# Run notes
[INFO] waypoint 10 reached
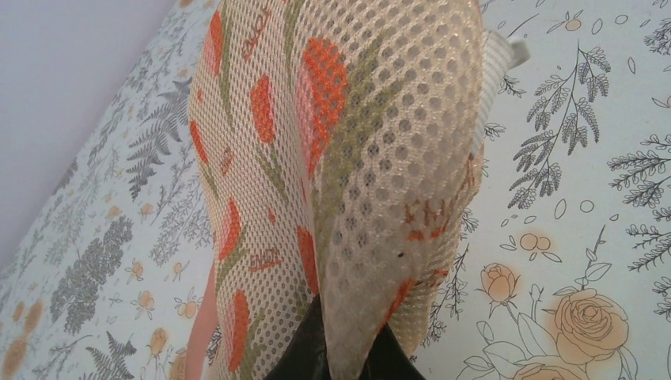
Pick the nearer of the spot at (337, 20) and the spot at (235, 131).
the spot at (337, 20)
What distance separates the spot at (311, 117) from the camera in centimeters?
approx. 6.9 centimetres
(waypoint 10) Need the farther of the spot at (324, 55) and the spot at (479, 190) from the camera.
the spot at (479, 190)
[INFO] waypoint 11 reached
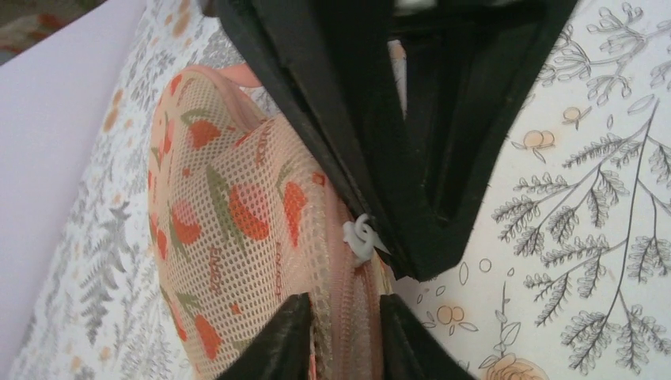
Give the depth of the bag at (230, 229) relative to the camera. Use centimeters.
approx. 14.9 centimetres
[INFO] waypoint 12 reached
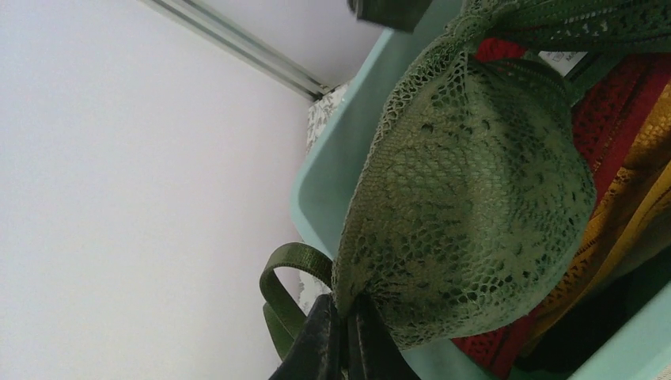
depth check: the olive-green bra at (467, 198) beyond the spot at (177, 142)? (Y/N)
N
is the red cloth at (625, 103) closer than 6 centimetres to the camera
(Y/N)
N
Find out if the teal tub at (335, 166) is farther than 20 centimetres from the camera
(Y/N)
Y
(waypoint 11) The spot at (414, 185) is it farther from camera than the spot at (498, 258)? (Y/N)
N
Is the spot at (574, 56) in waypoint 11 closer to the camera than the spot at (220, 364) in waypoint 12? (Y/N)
Y
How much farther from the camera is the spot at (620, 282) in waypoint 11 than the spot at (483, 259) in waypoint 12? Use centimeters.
5.4 centimetres
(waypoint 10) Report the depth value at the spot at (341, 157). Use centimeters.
approx. 6.3 centimetres
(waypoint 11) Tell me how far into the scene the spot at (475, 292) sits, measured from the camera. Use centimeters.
approx. 16.8 centimetres
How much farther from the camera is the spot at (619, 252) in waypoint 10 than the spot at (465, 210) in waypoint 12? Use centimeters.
7.1 centimetres
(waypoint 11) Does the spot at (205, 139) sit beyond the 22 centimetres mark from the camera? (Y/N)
N
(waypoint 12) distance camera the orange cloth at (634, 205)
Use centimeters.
approx. 14.7 centimetres
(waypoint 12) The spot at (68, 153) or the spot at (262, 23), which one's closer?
the spot at (68, 153)
